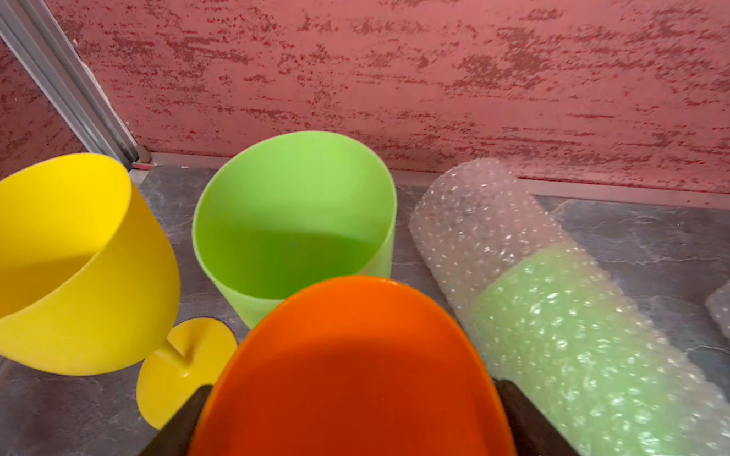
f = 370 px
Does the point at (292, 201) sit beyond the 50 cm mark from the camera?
no
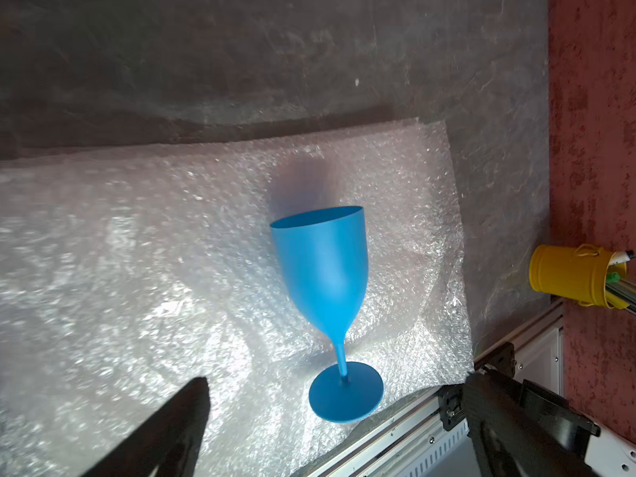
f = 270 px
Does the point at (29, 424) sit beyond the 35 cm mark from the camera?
no
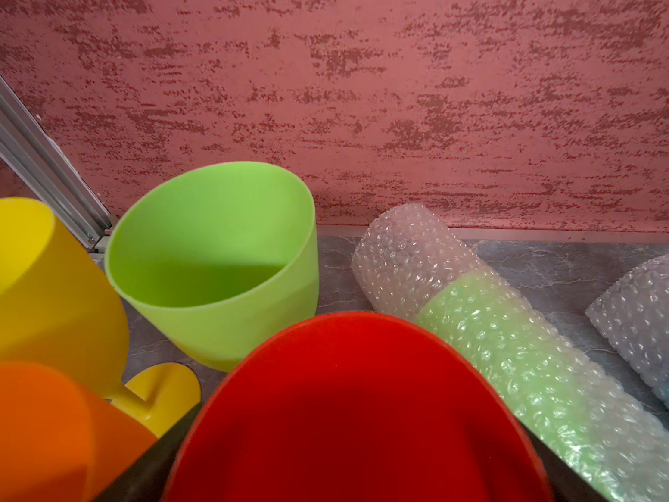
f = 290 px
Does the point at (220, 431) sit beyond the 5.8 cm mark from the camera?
yes
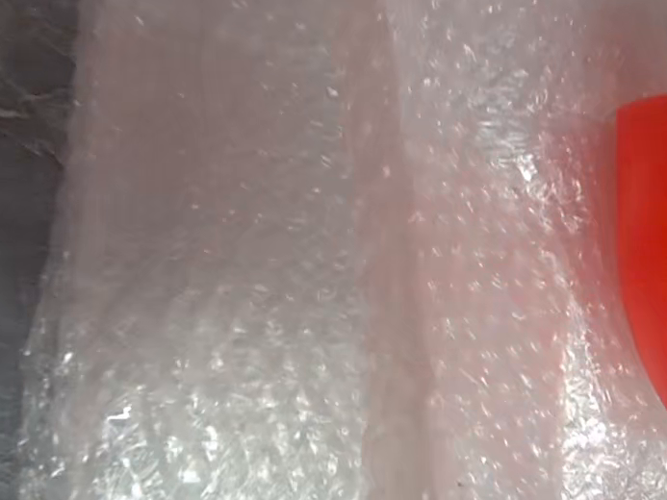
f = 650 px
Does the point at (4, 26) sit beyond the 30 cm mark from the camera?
no
